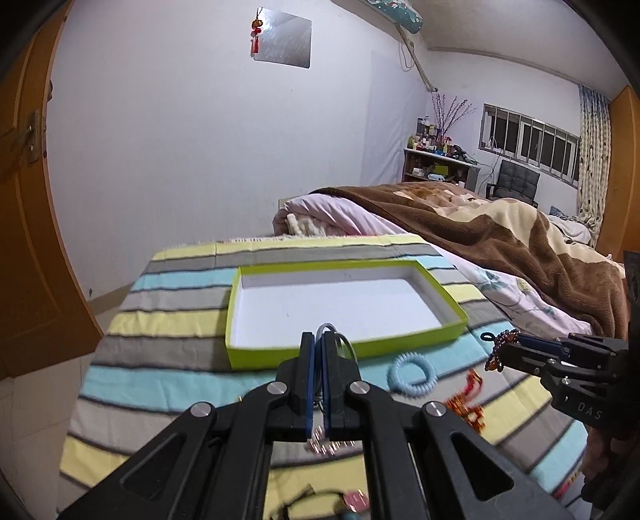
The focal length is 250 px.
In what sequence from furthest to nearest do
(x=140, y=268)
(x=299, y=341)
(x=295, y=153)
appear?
(x=295, y=153) → (x=140, y=268) → (x=299, y=341)

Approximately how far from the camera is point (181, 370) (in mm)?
216

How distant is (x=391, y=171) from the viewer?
2.15 m

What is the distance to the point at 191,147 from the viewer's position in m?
0.99

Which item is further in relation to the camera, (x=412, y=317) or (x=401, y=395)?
(x=412, y=317)

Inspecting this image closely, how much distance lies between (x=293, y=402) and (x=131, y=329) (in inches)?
11.61

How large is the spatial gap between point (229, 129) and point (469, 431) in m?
1.40

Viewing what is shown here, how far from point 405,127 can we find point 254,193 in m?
1.72

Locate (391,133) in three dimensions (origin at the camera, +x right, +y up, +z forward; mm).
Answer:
(680, 1295, 1904)

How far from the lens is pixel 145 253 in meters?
1.07

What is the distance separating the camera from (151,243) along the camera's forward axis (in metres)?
1.07

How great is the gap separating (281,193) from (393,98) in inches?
56.00

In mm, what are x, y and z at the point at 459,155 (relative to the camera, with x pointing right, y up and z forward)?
(1328, 1111, 1809)

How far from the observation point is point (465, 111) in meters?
1.80

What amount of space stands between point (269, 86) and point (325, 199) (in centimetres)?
93.2

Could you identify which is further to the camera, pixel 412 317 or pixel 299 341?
pixel 412 317

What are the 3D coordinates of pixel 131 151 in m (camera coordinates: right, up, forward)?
(-0.859, 0.572, 0.788)

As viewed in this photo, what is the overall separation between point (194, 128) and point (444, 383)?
4.382ft

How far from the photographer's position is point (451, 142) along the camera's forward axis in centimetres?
204.3

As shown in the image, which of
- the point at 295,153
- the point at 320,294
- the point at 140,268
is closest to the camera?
the point at 320,294

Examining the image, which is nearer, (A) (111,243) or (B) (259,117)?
(A) (111,243)

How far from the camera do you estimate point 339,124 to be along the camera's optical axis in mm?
1509

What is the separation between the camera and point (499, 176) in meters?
1.77
